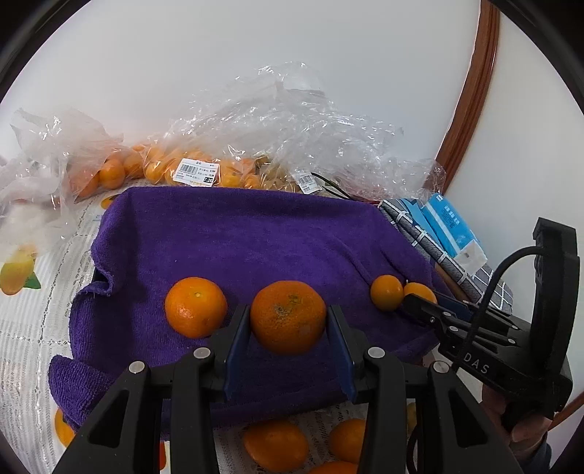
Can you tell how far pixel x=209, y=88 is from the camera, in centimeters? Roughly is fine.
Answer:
27
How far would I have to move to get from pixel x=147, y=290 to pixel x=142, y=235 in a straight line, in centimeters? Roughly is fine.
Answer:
6
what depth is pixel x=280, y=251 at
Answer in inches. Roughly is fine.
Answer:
9
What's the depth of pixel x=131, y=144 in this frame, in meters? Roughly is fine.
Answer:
0.26
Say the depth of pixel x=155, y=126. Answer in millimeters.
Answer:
271
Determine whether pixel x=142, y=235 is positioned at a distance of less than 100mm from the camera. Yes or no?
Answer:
no
